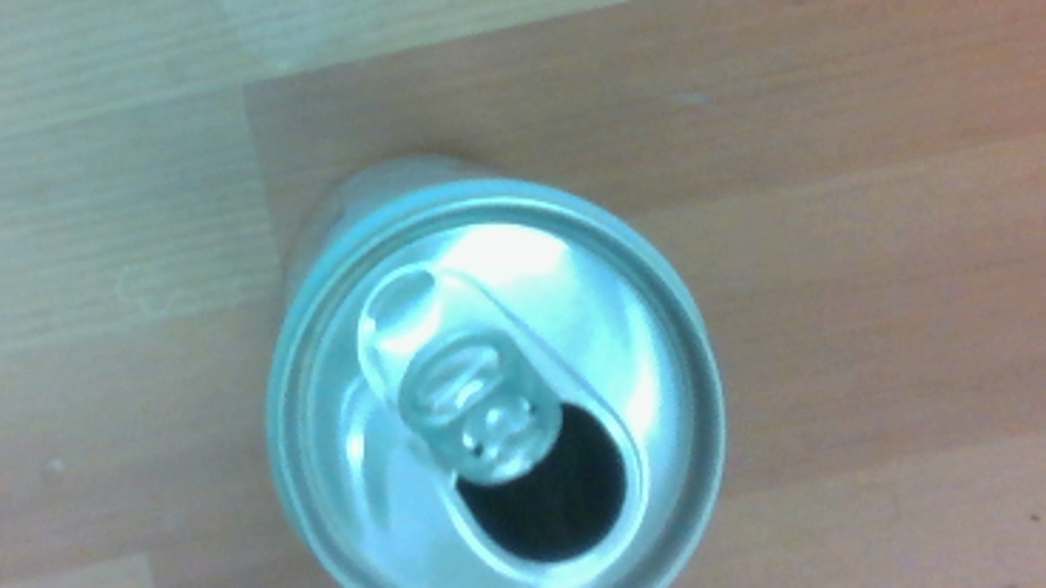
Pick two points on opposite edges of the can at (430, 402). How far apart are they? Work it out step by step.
True size ≈ 5.6 cm
Endpoints: (271, 375), (722, 454)
Size in the image = √((722 - 271)² + (454 - 375)²) = 458 px
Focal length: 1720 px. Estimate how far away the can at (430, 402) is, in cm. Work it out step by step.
Depth = focal length × true size / size in the image = 1720 × 5.6 / 458 = 21.0 cm
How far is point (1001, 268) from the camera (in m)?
0.34
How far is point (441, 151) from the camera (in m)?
0.35
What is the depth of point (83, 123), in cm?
34.6
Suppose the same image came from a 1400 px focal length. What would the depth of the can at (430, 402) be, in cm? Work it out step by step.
Depth = focal length × true size / size in the image = 1400 × 5.6 / 458 = 17.1 cm
